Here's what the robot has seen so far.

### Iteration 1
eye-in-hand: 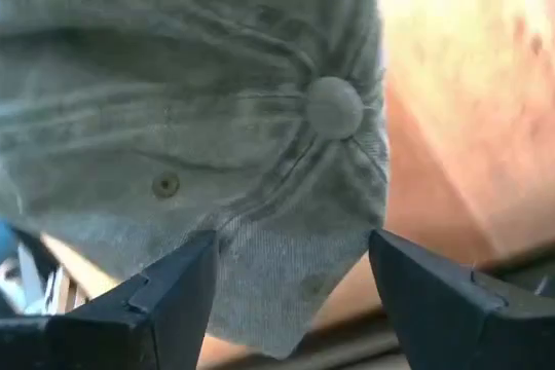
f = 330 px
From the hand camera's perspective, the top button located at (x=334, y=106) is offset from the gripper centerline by 44 mm up.

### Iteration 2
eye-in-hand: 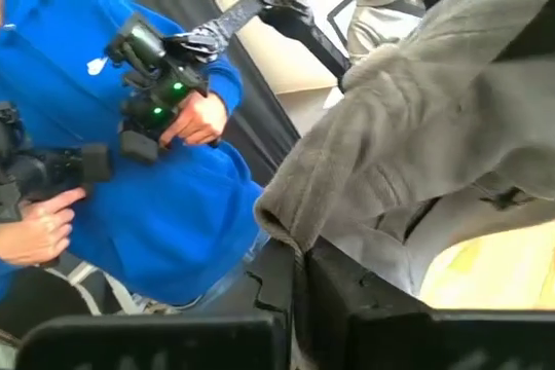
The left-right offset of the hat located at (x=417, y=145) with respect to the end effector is 45 mm right.
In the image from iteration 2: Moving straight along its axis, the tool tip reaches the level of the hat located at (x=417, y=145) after 24 mm.
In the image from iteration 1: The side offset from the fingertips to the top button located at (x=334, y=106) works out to 9 mm right.
